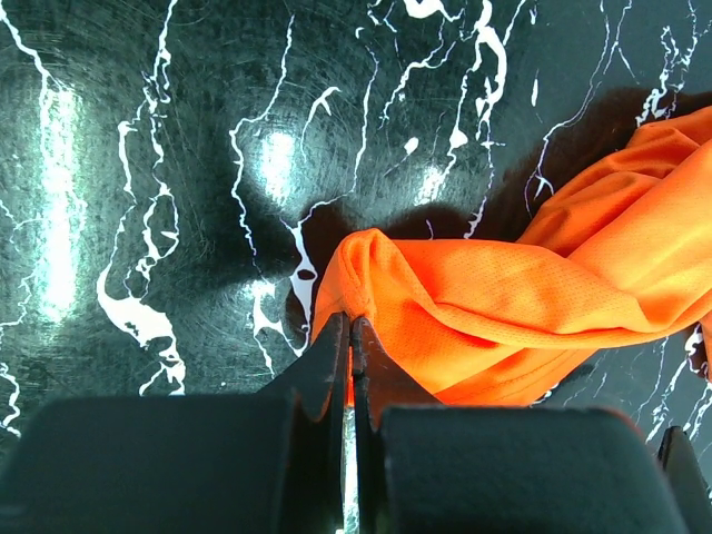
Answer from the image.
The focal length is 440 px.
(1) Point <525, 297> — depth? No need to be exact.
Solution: about 6 inches
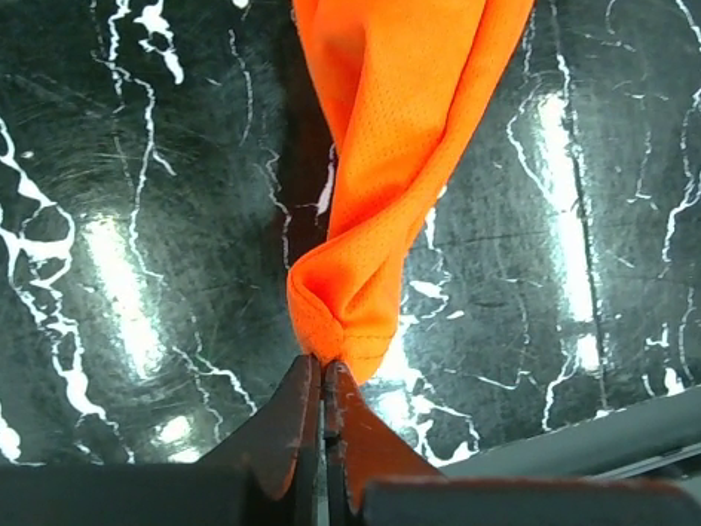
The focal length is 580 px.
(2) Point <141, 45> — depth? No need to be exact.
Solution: about 8 inches
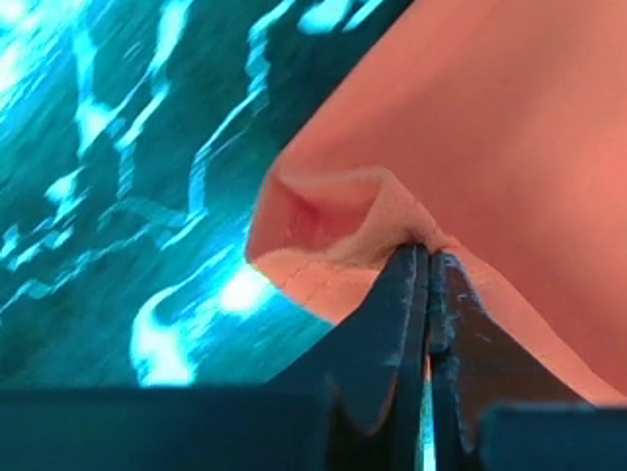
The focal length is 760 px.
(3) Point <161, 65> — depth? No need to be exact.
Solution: about 8 inches
